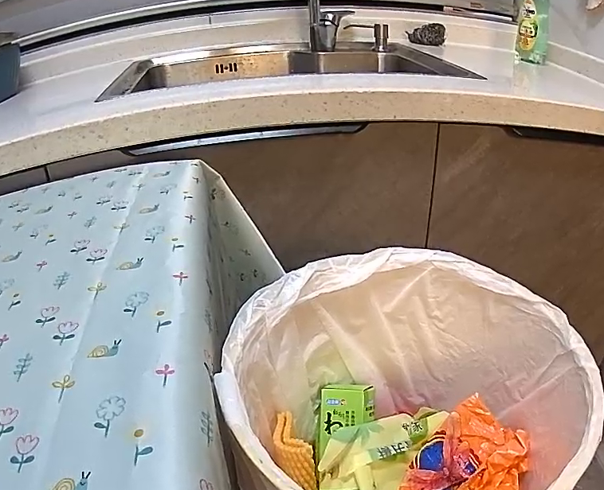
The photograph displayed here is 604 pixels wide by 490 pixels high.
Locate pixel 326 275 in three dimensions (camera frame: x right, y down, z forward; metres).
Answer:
(0.019, 0.023, 0.379)

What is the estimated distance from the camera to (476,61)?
0.884m

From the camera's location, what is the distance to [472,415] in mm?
371

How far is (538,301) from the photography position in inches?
13.45

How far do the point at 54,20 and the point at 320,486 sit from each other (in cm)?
114.0

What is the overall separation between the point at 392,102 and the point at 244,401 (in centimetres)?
43.6

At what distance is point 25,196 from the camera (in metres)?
0.534

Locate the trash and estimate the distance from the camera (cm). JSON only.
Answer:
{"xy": [405, 456], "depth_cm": 34.2}

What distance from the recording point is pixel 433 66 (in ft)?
2.765

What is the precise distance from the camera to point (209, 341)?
0.999 feet

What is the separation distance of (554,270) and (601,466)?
56.5 cm

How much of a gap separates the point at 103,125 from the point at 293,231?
28.9cm

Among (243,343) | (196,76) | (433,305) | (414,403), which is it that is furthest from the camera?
(196,76)

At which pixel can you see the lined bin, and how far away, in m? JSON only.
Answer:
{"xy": [580, 385], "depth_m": 0.283}

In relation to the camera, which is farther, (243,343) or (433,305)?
(433,305)

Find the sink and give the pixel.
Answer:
(277, 67)

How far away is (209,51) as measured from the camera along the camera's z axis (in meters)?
1.023

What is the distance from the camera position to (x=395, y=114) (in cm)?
60.5

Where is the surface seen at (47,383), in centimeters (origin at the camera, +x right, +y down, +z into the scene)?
(-15.1, 7.5, 25.6)

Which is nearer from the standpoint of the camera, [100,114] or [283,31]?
[100,114]
